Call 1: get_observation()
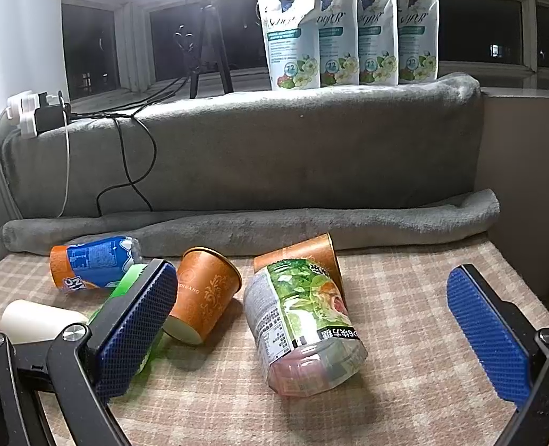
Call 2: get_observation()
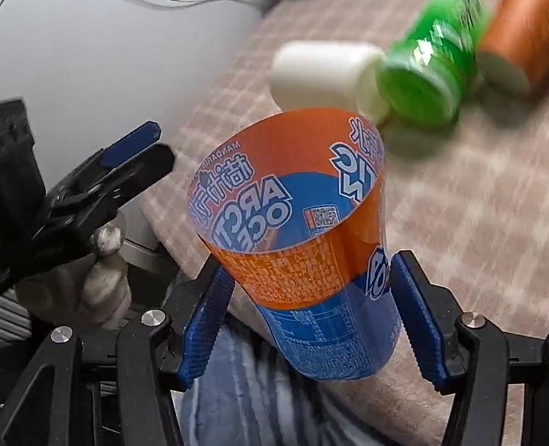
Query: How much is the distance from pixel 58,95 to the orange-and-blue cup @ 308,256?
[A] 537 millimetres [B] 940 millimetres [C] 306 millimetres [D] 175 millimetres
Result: A
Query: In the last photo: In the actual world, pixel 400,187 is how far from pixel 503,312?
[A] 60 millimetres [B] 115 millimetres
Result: B
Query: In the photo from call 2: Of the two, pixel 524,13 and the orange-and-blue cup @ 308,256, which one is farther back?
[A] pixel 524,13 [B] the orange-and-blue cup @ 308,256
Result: A
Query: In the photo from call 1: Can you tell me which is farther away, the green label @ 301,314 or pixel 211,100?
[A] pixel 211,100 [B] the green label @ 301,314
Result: A
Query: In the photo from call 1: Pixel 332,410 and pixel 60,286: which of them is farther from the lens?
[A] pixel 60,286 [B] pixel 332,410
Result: A
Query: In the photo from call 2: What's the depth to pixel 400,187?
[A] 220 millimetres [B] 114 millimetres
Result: A
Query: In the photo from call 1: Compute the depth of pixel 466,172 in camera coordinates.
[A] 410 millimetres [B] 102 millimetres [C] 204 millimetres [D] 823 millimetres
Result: A
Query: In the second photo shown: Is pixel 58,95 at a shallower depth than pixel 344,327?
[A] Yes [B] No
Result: B
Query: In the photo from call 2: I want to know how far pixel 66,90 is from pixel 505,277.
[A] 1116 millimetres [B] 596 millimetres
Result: B
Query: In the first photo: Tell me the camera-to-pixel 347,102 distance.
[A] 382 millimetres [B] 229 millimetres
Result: A
